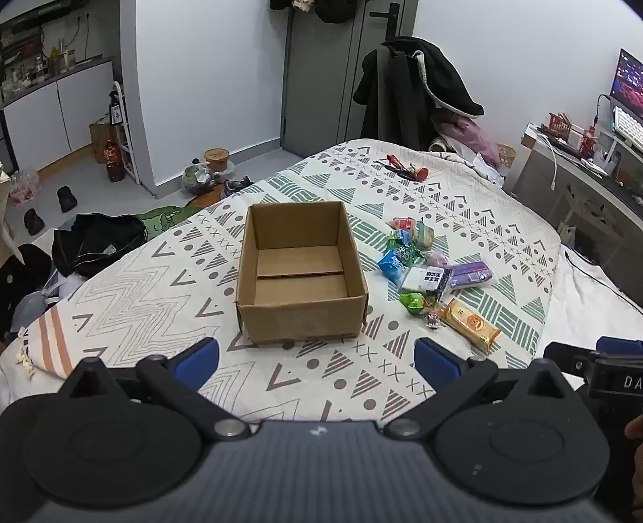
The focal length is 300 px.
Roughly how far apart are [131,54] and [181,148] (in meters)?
0.604

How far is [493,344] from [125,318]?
597 mm

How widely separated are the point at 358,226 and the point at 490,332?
1.107ft

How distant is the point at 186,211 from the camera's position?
4.409ft

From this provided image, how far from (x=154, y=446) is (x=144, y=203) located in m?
1.665

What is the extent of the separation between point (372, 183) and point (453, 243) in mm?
265

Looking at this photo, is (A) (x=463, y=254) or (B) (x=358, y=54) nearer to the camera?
(A) (x=463, y=254)

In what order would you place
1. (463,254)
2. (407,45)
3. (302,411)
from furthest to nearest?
(407,45), (463,254), (302,411)

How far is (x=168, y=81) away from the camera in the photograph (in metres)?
1.095

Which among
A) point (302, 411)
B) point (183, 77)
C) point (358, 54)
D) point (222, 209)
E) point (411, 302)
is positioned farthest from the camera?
point (358, 54)

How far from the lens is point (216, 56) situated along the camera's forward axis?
1.199 m

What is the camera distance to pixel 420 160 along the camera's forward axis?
0.835 metres

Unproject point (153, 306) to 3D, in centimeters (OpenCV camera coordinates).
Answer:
(-26.5, 6.2, 42.7)

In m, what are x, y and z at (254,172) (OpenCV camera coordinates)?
(-0.377, -0.566, 1.692)

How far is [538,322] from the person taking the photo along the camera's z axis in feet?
1.483

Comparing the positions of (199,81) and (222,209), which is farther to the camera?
(199,81)

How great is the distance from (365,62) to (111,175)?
5.190 ft

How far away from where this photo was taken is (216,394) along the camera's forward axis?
33.5 cm

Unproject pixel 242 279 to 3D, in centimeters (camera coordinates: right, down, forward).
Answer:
(-9.7, 1.5, 37.5)

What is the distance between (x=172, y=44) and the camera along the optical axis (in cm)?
97.8

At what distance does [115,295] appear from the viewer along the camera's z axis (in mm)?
428

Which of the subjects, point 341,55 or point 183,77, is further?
point 341,55

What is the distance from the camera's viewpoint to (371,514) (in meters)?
0.034
